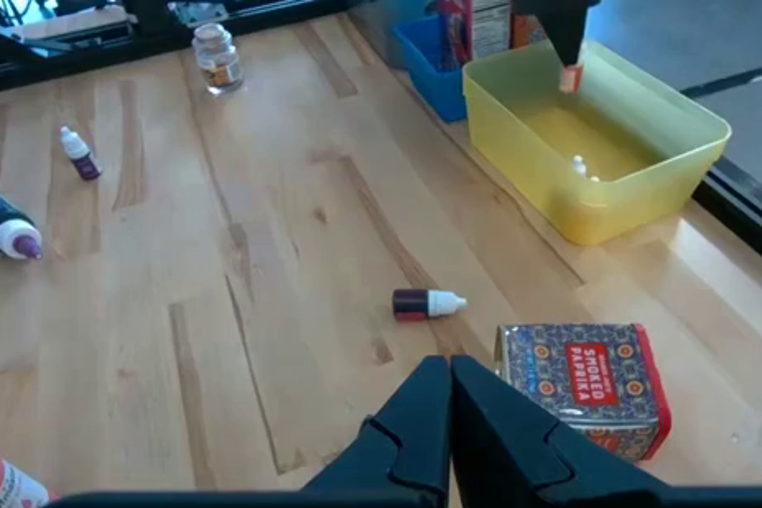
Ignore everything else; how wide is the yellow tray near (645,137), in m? Probably around 0.208 m.
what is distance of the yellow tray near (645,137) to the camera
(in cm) It's about 44.9 cm away.
